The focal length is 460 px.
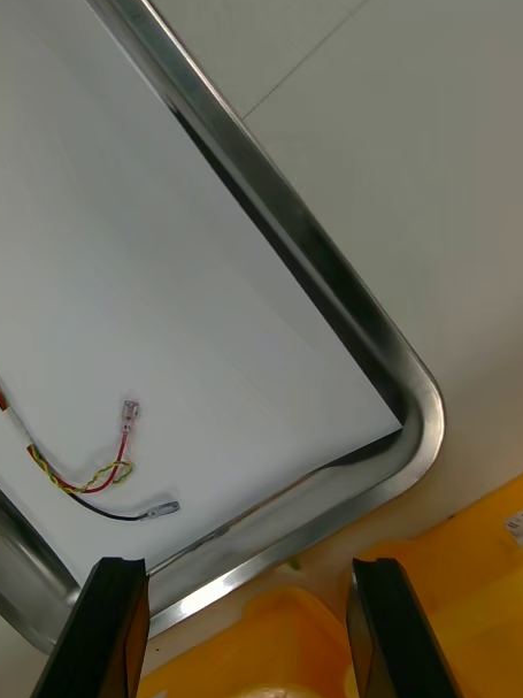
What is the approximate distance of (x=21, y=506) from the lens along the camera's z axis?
0.257 meters

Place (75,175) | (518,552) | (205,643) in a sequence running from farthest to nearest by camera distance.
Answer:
(205,643) > (75,175) > (518,552)

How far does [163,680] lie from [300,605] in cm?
9.4

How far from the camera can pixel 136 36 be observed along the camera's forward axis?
181mm

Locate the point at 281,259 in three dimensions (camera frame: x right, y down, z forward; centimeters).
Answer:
(0.9, -4.0, 20.6)

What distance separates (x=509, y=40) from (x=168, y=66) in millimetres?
134

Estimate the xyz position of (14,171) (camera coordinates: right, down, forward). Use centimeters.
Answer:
(-11.6, -8.3, 20.9)

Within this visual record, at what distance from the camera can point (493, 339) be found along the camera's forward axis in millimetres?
210

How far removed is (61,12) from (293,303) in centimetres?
15.9

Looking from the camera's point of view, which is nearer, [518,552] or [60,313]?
[518,552]

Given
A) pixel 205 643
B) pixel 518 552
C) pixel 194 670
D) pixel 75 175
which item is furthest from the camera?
pixel 205 643

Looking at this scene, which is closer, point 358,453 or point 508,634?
point 358,453

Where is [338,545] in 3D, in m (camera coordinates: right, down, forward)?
(0.042, 0.107, 0.246)

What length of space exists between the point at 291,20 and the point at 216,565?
0.248 m

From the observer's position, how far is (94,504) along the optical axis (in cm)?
25.1

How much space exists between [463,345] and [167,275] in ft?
0.466

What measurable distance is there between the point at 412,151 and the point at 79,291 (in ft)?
0.541

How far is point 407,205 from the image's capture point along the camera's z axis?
0.652 ft

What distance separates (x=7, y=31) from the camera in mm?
194

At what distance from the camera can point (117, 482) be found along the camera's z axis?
0.806 ft

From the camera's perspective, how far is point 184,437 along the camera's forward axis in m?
0.235

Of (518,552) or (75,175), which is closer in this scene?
(518,552)

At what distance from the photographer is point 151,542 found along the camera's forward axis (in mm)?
252
